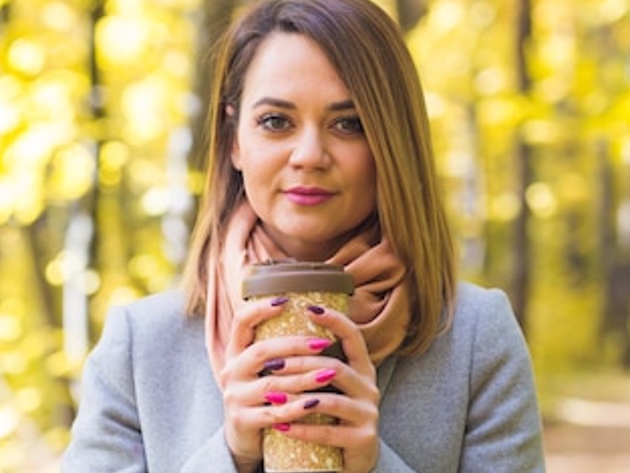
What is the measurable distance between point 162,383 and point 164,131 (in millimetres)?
6337

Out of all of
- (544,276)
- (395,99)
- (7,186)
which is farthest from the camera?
(544,276)

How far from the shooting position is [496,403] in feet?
5.21

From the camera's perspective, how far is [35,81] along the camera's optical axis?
528cm

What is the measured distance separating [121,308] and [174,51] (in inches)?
230

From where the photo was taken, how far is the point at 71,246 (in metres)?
7.06

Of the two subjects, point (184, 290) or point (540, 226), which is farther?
point (540, 226)

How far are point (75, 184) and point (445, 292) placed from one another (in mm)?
4357

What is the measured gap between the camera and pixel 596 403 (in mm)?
14861

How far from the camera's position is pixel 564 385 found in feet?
51.8

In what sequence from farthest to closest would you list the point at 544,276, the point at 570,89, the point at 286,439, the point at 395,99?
1. the point at 544,276
2. the point at 570,89
3. the point at 395,99
4. the point at 286,439

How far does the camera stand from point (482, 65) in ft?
49.1

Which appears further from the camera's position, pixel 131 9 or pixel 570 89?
pixel 570 89

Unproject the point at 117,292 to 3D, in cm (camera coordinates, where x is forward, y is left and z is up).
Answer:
(608, 114, -32)

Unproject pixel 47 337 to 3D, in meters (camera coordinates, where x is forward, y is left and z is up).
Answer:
(7.52, 1.92, -0.72)

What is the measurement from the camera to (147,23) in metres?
6.75

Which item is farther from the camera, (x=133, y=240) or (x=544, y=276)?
(x=544, y=276)

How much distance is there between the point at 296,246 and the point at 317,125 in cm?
19

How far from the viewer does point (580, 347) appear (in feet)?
62.4

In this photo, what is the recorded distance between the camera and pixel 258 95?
62.0 inches

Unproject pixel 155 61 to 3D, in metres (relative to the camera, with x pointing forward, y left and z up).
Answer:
(7.13, 1.07, 1.17)

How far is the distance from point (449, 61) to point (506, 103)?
20.9 ft

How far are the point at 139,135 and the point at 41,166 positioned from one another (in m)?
2.68
